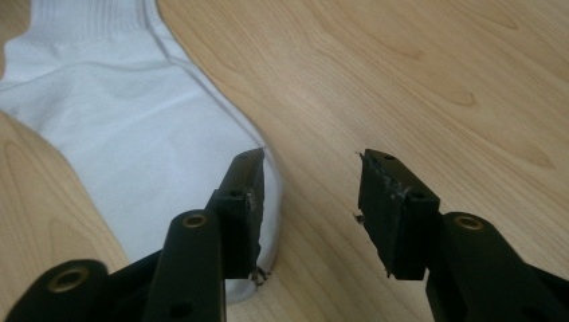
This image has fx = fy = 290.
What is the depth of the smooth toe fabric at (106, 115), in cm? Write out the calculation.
Real span ≈ 9.2 cm
Opposite edges: (63, 152), (182, 51)
Span in pixels = √((182 - 63)² + (152 - 51)²) = 156 px
Distance = focal length × real span / span in pixels = 290 × 9.2 / 156 = 17.1 cm
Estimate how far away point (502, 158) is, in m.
0.16
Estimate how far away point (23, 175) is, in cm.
16.3
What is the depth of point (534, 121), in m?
0.17
